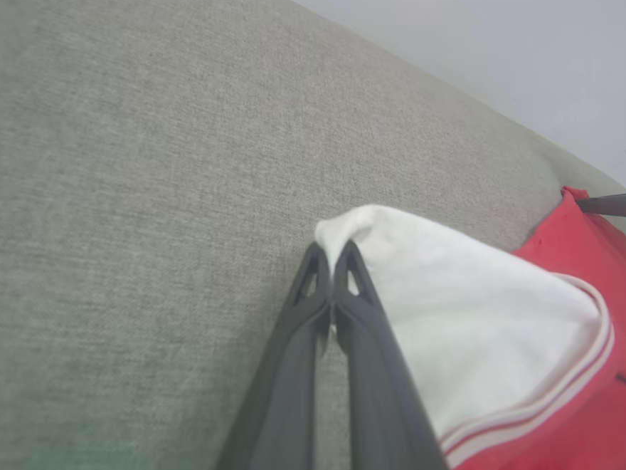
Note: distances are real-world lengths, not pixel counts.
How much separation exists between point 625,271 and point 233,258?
1.100 ft

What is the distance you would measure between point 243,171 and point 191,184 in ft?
0.07

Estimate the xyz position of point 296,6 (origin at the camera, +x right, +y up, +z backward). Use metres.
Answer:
(-0.014, 0.193, -0.287)

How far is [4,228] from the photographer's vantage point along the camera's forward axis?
0.331 ft

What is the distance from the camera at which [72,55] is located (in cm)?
14.2

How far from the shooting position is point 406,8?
0.46m

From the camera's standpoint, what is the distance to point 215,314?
11.3cm

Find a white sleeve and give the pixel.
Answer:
[464, 314]

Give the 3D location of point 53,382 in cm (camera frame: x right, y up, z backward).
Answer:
(-6.3, -3.6, -8.9)

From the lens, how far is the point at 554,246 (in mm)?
230

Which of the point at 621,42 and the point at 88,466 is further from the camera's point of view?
the point at 621,42

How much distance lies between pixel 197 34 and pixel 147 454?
0.19 metres

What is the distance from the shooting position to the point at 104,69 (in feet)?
0.48

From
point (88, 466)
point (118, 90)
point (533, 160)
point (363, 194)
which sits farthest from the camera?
point (533, 160)

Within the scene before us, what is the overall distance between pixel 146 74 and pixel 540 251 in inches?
9.47

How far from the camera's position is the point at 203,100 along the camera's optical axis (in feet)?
0.52

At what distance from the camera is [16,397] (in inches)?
3.36

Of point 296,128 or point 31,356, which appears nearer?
point 31,356
